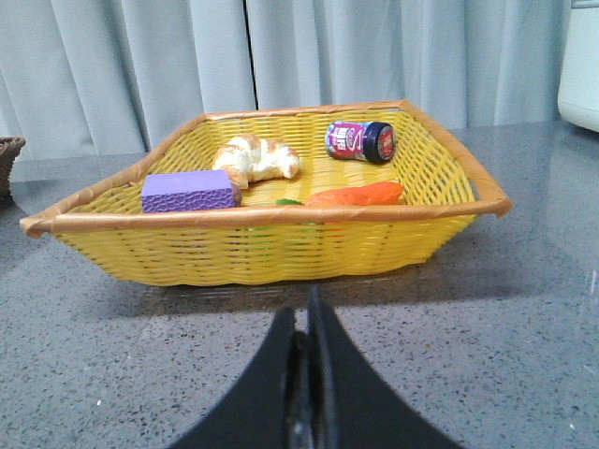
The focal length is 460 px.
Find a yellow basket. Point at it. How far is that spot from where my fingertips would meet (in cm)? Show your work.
Where the fingertips would meet: at (308, 340), depth ≈ 11.7 cm
Yellow basket: at (260, 242), depth ≈ 27.6 cm
Ahead = object depth - fingertip depth = 27.6 - 11.7 = 15.9 cm
Right of the fingertips ≈ -2.5 cm
Down from the fingertips ≈ -1.4 cm
Straight-line distance = sqrt(ahead^2 + right^2 + down^2) = sqrt(15.9^2 + (-2.5)^2 + (-1.4)^2) = 16.2 cm
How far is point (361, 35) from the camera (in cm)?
69.6
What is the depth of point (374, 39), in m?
0.707
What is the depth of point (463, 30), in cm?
68.9
